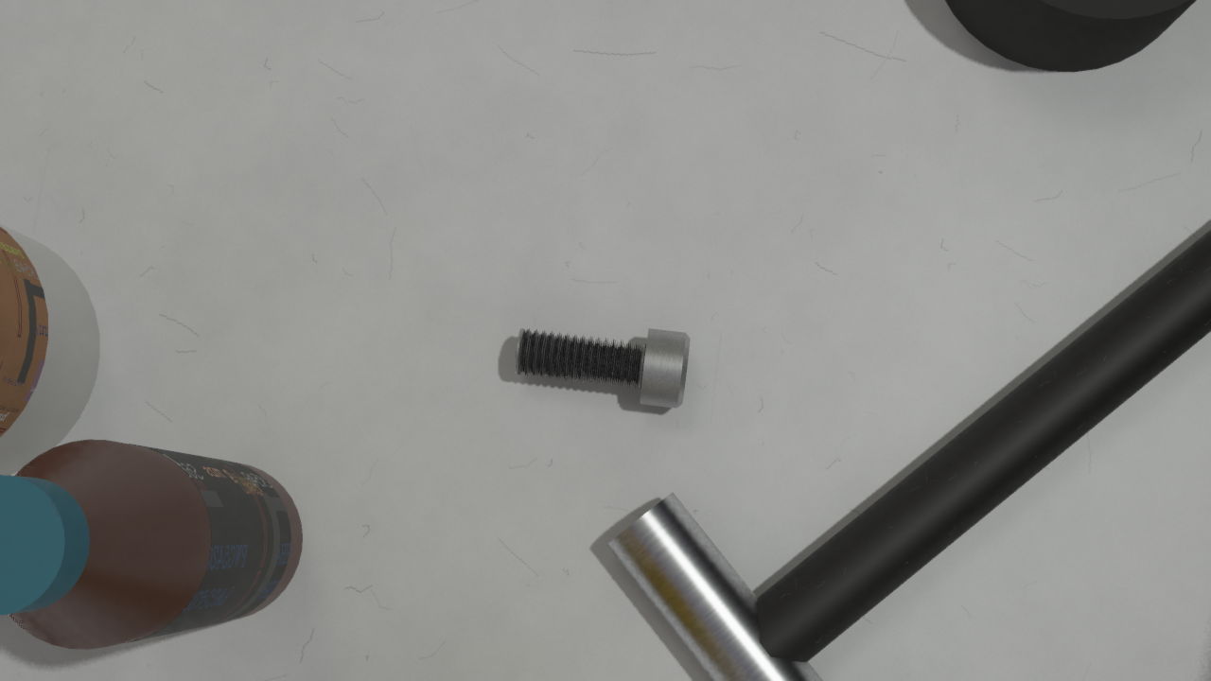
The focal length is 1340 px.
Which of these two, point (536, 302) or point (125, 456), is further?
point (536, 302)

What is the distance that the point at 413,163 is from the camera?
18.18 inches

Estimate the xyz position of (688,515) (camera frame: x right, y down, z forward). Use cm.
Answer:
(2.6, 5.5, 42.5)

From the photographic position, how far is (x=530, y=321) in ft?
1.485

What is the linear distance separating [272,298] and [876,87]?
8.60 inches

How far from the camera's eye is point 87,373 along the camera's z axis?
1.465ft

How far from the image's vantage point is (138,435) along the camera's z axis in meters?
0.451

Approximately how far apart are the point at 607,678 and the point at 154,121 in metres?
0.245

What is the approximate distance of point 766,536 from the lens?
44.0 centimetres

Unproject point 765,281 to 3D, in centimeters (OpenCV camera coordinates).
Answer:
(5.4, -2.0, 45.2)

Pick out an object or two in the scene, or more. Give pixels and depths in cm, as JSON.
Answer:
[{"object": "bolt", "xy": [612, 362], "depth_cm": 43.1}]

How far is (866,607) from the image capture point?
41.6 centimetres

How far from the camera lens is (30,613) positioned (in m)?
0.310

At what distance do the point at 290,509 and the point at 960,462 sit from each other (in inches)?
8.45

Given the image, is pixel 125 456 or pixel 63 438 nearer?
pixel 125 456

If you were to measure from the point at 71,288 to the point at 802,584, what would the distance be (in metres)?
0.257

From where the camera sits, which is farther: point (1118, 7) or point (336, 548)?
point (336, 548)

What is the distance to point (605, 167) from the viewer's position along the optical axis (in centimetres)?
45.9
